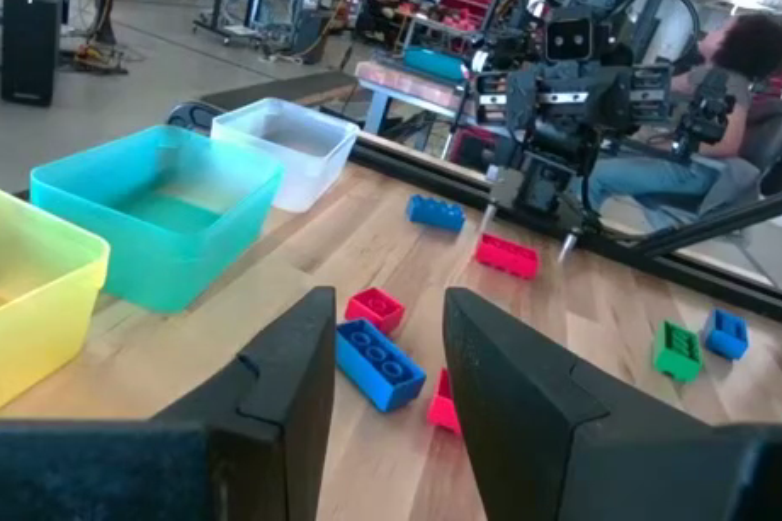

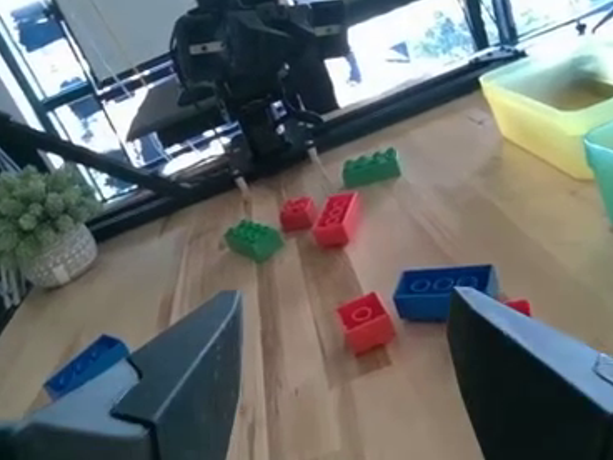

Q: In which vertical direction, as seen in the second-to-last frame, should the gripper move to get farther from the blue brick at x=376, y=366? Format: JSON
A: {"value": "up"}
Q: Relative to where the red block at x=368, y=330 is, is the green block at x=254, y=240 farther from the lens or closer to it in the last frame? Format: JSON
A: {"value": "farther"}
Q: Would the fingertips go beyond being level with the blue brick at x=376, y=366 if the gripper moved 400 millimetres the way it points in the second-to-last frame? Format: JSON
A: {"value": true}
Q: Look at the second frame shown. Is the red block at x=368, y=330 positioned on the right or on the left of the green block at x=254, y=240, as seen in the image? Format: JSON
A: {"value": "right"}
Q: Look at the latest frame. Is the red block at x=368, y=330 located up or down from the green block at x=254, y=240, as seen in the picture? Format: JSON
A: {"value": "down"}
